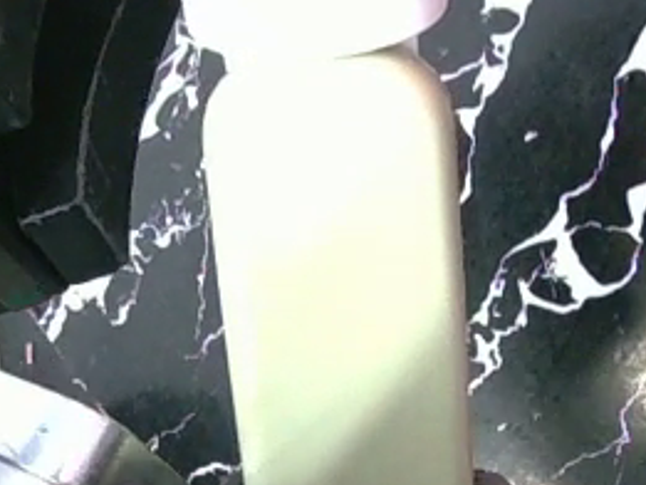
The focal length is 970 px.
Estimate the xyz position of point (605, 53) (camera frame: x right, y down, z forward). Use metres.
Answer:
(0.067, -0.044, 0.232)

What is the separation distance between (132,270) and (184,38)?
74 mm

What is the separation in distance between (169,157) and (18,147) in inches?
6.31

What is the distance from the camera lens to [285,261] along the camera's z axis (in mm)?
106

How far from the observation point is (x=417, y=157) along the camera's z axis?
0.104 meters

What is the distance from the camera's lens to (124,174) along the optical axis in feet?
0.528

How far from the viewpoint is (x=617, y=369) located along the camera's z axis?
0.707 ft

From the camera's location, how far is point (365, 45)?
101 millimetres

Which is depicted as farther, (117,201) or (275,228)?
(117,201)

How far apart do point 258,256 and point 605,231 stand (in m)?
0.138

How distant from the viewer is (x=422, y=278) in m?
0.107

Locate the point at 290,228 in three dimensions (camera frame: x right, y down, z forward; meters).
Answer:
(-0.003, -0.001, 0.106)

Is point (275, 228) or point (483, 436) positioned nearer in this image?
point (275, 228)

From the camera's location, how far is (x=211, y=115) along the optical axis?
0.106 metres

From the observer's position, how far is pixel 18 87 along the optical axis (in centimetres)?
12.9

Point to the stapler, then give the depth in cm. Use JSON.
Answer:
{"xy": [337, 392], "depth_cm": 11.0}

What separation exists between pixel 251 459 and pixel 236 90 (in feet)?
0.136

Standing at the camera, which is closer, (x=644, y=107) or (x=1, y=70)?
(x=1, y=70)
